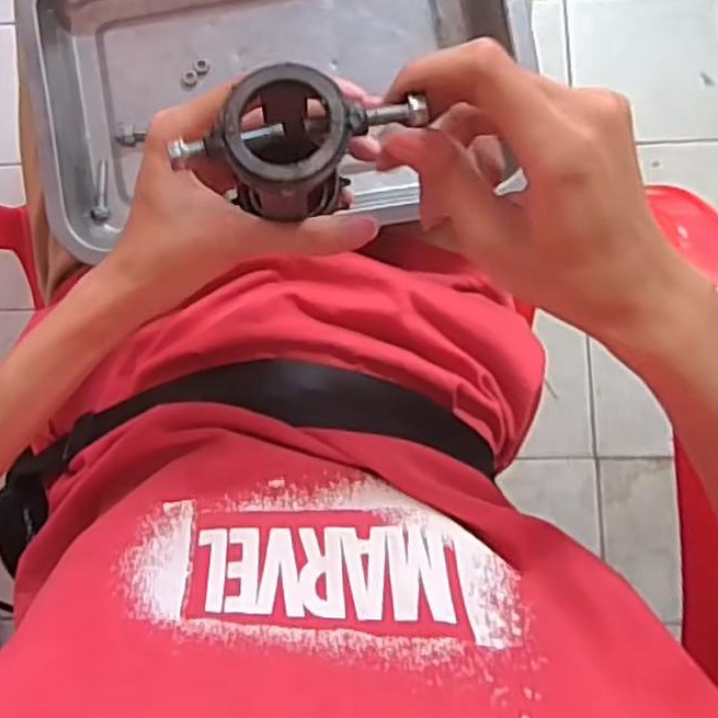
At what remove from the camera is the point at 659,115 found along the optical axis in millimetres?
1185

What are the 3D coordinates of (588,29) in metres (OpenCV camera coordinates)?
(0.309, -0.479, 1.151)

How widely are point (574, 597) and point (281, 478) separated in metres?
0.150

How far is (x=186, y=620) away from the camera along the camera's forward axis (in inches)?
14.05

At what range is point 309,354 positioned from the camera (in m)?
0.461

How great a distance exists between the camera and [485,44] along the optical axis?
27.0 centimetres

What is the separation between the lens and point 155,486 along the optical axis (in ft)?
1.356

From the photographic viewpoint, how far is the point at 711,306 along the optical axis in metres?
0.347

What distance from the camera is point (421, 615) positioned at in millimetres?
377

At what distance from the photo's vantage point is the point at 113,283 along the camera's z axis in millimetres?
339

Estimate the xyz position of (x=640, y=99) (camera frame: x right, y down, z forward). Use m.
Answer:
(0.380, -0.381, 1.182)

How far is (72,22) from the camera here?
47.9 cm

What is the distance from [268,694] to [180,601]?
0.075 m

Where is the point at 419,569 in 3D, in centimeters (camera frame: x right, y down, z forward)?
(2.1, 9.4, 39.0)
